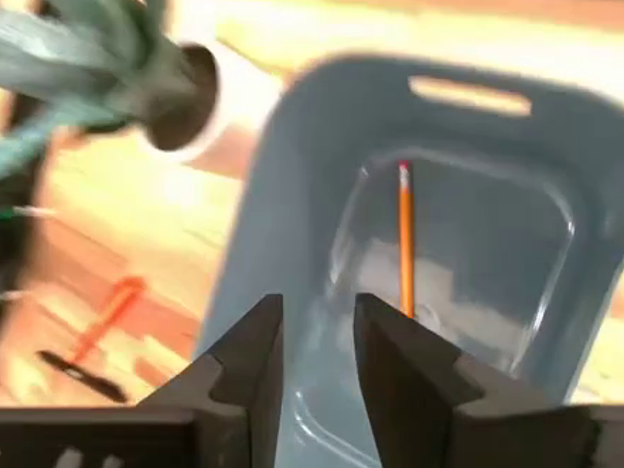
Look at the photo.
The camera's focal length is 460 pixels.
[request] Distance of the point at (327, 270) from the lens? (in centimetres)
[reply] 35.8cm
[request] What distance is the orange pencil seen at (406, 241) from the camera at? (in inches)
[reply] 13.3in
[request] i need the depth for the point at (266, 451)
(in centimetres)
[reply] 7.7cm
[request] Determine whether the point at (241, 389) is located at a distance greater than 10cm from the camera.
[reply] no
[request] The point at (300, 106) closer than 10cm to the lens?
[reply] no
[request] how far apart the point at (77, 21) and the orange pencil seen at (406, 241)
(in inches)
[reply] 10.3in
